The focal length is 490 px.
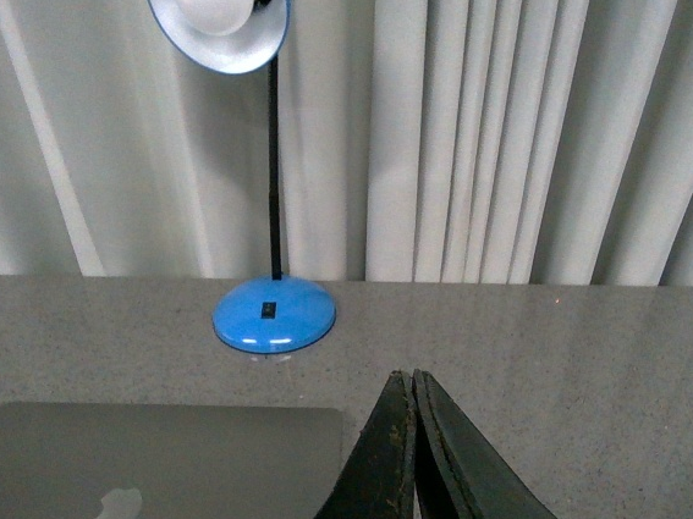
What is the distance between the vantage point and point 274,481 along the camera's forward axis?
1.197 ft

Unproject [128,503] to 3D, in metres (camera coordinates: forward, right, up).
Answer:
(0.349, -0.159, -0.178)

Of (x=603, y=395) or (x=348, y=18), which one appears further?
(x=348, y=18)

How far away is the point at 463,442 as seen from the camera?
0.243 feet

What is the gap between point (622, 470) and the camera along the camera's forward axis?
378mm

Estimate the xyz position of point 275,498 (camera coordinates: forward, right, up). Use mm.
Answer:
(351, -52, -176)

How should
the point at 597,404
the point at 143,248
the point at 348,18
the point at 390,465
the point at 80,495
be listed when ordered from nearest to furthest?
1. the point at 390,465
2. the point at 80,495
3. the point at 597,404
4. the point at 348,18
5. the point at 143,248

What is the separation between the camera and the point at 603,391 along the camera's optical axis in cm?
45.8

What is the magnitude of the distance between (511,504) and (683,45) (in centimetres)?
61.7

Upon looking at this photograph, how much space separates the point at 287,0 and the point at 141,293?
40.4 cm

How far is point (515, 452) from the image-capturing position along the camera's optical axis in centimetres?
39.4

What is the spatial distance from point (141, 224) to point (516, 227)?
1.577 ft

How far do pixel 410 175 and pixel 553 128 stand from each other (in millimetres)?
161

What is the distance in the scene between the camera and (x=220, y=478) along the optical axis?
36.8cm

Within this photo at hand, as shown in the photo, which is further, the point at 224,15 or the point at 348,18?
the point at 348,18

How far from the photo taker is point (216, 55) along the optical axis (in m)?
0.407

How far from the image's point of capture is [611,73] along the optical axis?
1.680ft

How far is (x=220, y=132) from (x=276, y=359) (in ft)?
0.883

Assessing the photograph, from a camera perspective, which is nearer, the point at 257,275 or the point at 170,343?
the point at 170,343

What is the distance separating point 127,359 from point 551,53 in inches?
20.93

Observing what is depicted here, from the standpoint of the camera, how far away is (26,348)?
0.519 meters

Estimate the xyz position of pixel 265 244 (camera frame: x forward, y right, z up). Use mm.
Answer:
(667, -110, 20)

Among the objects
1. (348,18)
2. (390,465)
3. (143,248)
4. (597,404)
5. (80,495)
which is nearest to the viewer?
(390,465)
